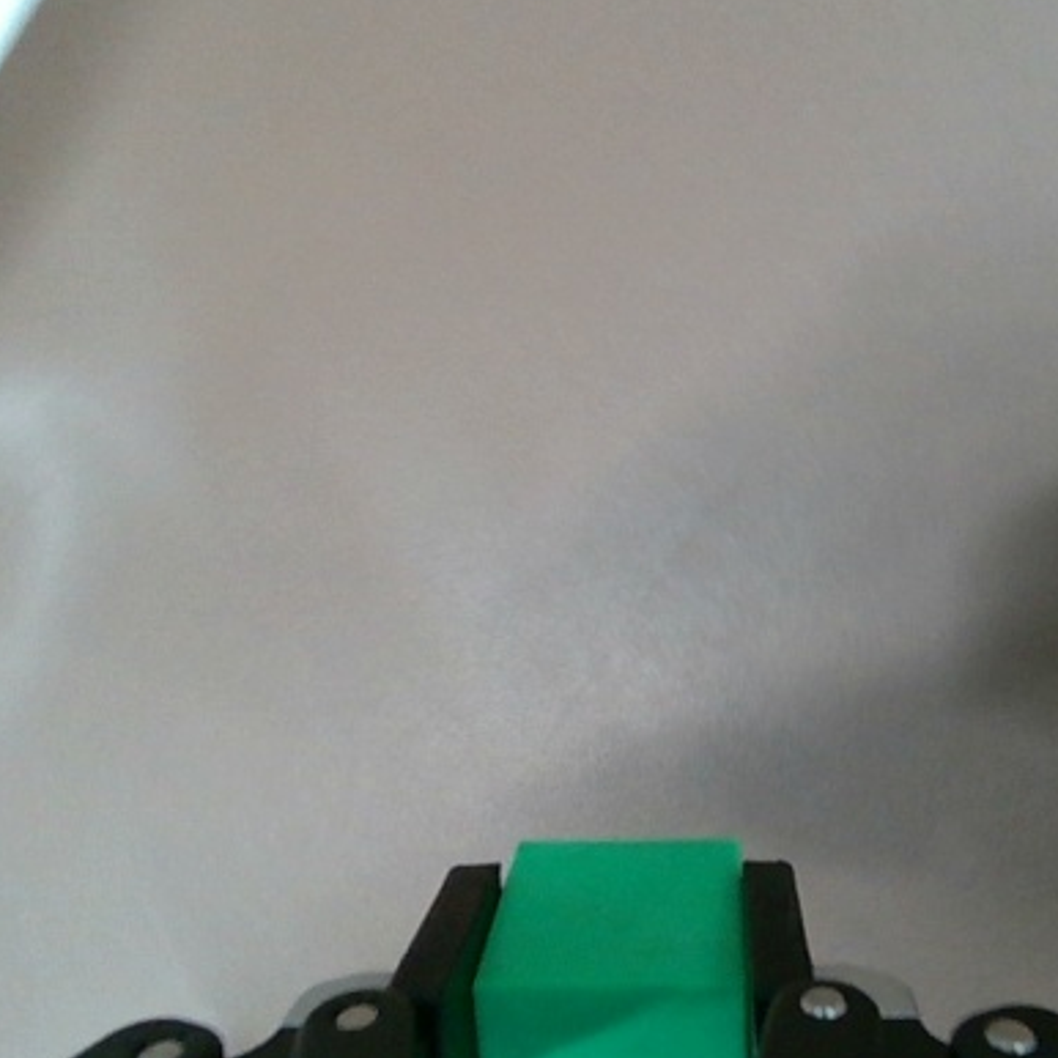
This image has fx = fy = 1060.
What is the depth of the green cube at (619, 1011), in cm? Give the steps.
True size: about 3.3 cm
Endpoints: (475, 1011), (749, 1011)
Apparent size = 749 - 475 = 274 px
Distance from the camera = focal length * true size / apparent size = 1060 * 3.3 / 274 = 12.8 cm
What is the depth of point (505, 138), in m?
0.246
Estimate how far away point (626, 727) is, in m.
0.272
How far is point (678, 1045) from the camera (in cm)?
12.7
